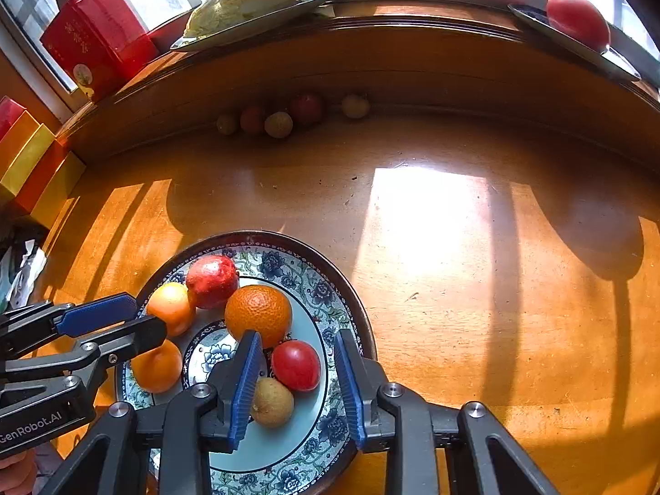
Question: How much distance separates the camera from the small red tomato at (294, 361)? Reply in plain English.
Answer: The distance from the camera to the small red tomato at (294, 361) comes out to 12.9 centimetres.

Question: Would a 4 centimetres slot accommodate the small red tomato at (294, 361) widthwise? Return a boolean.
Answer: true

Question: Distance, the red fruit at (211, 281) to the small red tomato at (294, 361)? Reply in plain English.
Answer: The straight-line distance between the red fruit at (211, 281) and the small red tomato at (294, 361) is 6.6 centimetres.

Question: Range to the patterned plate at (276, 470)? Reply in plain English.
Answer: The patterned plate at (276, 470) appears at a camera distance of 12.0 centimetres.

